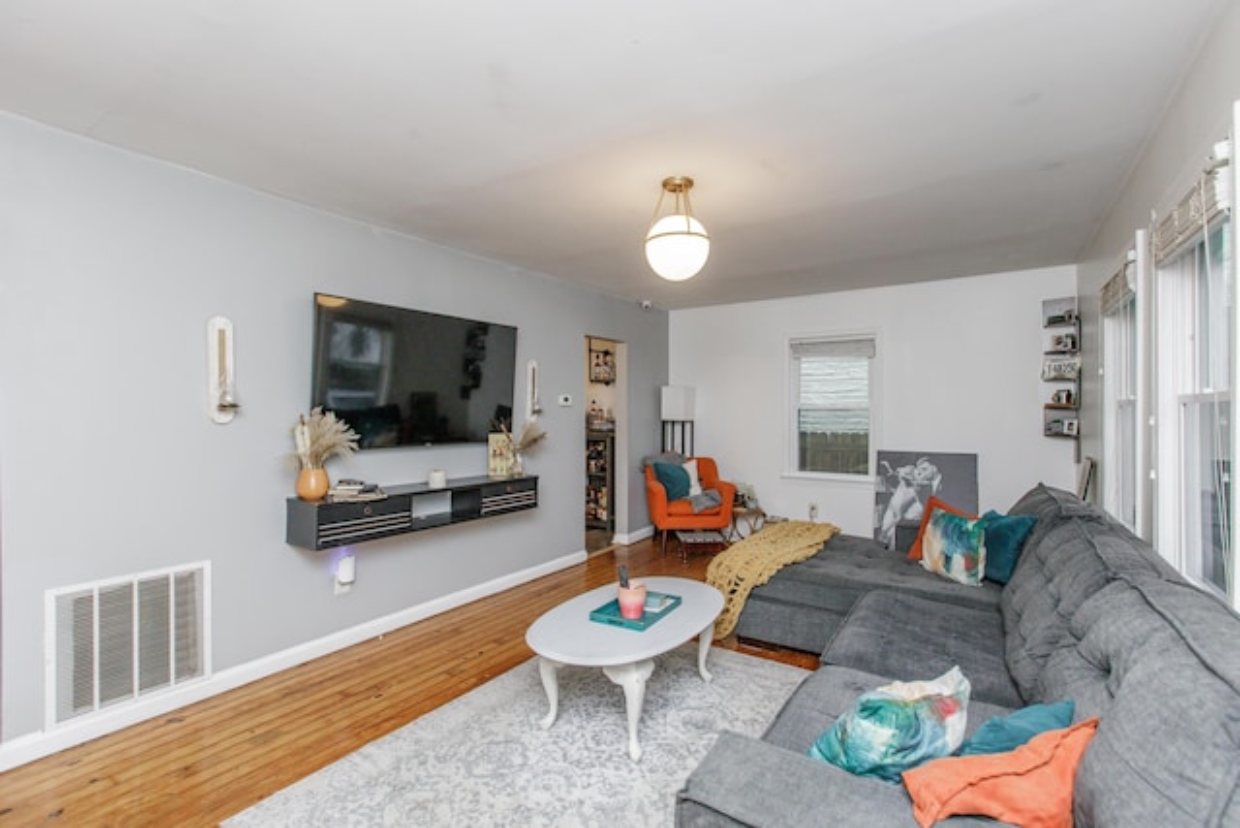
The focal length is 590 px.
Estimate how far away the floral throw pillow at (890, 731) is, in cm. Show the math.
Edges: (812, 757), (969, 681)
Actual size ≈ 38.4 cm
Size in pixels = √((969 − 812)² + (757 − 681)²) = 174 px
Depth = focal length × actual size / size in pixels = 590 × 38.4 / 174 = 130.2 cm
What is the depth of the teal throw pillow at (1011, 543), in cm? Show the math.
Edges: (1004, 514), (1004, 585)
Actual size ≈ 36.1 cm
Size in pixels = 585 − 514 = 71 px
Depth = focal length × actual size / size in pixels = 590 × 36.1 / 71 = 300.0 cm
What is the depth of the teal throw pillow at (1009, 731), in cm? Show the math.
Edges: (960, 747), (1074, 711)
Actual size ≈ 26.0 cm
Size in pixels = √((1074 − 960)² + (747 − 711)²) = 120 px
Depth = focal length × actual size / size in pixels = 590 × 26.0 / 120 = 127.8 cm
